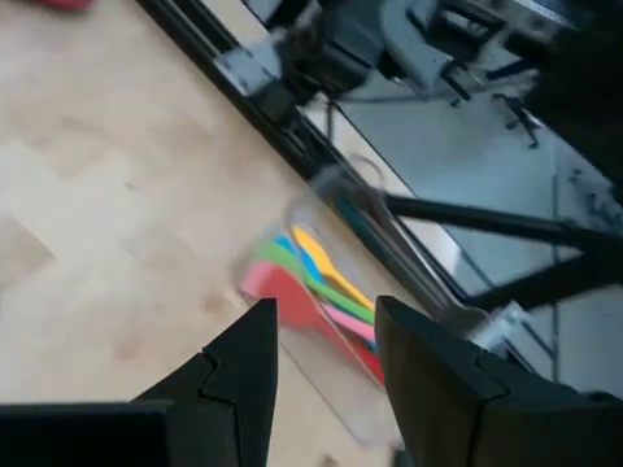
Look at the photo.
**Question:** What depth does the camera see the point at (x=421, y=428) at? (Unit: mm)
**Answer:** Around 79 mm.

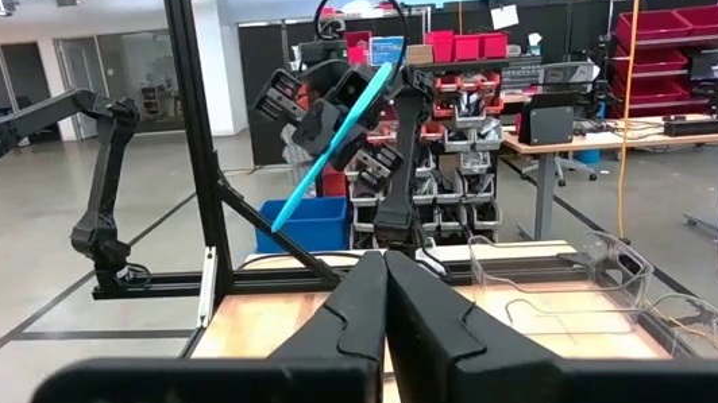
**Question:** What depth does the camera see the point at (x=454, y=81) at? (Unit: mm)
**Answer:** Around 2317 mm.

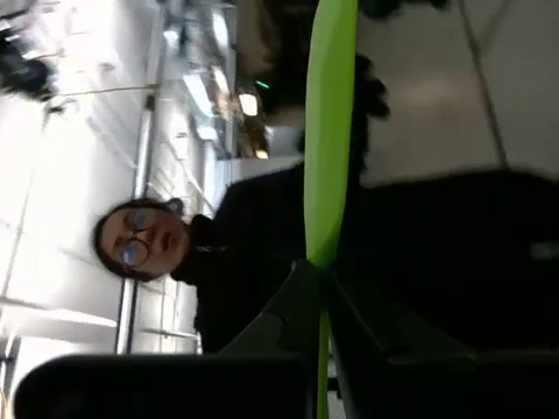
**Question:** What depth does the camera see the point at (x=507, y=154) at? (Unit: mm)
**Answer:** Around 1968 mm.

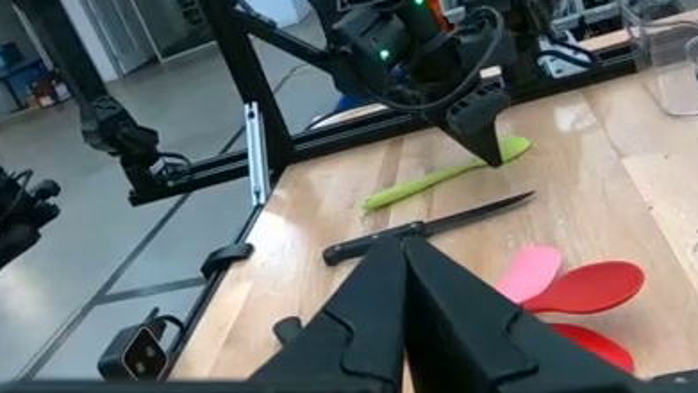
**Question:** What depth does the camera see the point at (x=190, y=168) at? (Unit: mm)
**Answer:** Around 936 mm.

